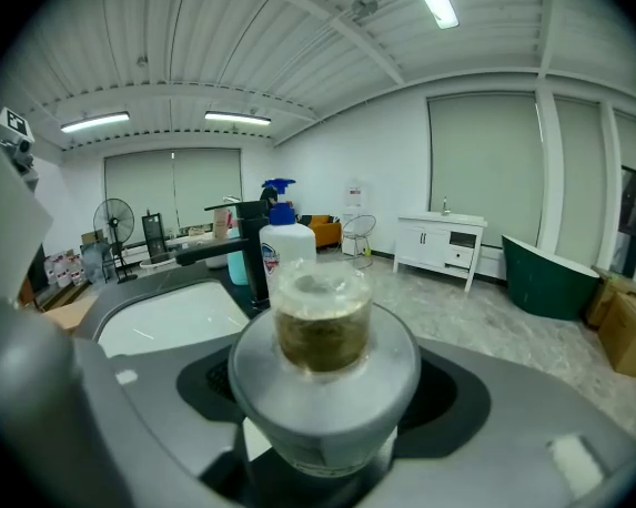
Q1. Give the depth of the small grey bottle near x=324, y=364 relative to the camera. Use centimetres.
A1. Approximately 6 centimetres.

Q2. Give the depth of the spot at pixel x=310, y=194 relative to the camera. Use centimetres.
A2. Approximately 387 centimetres.

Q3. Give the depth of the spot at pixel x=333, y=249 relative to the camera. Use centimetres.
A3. Approximately 337 centimetres.

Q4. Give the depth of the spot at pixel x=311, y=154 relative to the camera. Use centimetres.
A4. Approximately 358 centimetres.

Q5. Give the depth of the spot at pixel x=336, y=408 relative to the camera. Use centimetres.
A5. Approximately 5 centimetres.

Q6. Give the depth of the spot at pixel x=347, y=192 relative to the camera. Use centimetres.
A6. Approximately 279 centimetres.

